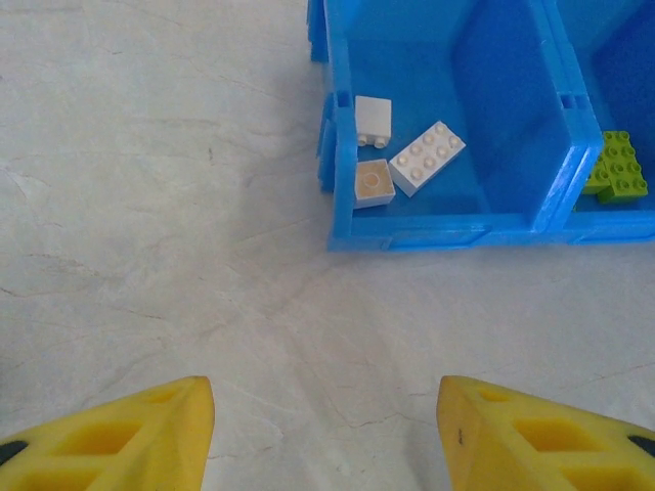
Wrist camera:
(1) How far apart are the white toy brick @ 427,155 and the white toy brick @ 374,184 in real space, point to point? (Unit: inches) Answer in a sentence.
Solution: That's roughly 2.2 in.
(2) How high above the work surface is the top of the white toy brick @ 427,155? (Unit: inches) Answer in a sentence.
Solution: Its top is 1.0 in up.
